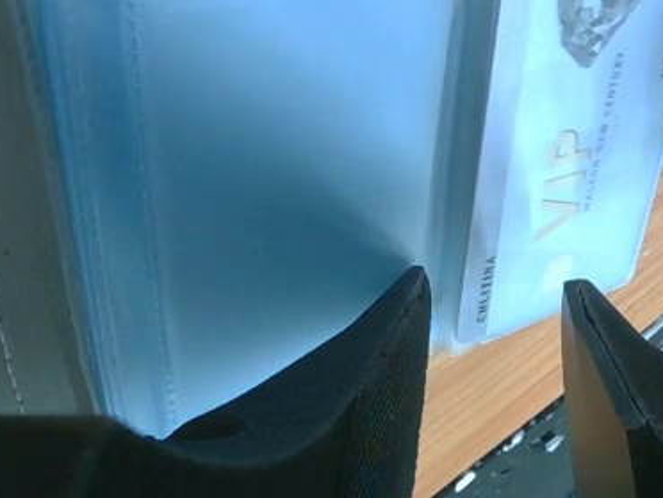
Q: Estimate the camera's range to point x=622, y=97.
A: 15.2 centimeters.
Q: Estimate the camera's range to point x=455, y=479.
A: 23.1 centimeters.
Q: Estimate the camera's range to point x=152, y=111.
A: 10.3 centimeters.
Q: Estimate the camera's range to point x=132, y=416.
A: 12.9 centimeters.
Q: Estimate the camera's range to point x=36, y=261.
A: 11.2 centimeters.
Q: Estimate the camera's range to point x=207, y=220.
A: 11.7 centimeters.
